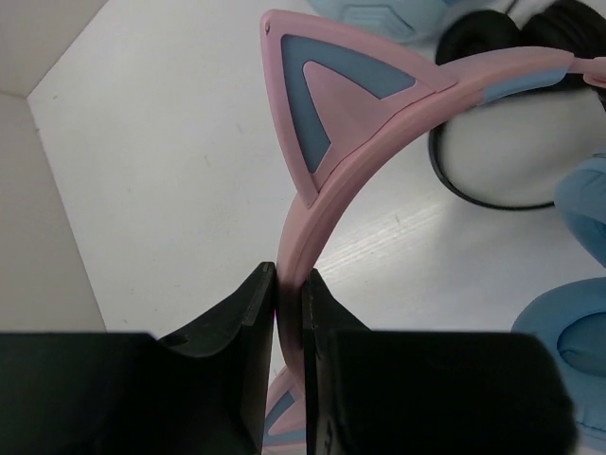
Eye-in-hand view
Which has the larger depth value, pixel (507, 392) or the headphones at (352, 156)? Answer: It's the headphones at (352, 156).
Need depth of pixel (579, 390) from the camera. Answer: It's roughly 6.1 in from the lens.
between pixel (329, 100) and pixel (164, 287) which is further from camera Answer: Pixel (164, 287) is further.
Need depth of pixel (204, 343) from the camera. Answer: Approximately 2.9 in.
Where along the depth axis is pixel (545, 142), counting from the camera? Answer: About 12.9 in.
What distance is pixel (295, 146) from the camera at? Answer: Looks like 4.3 in.
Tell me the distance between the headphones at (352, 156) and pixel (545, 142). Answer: About 12.0 in apart.
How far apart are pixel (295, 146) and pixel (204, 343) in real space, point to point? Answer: roughly 2.4 in
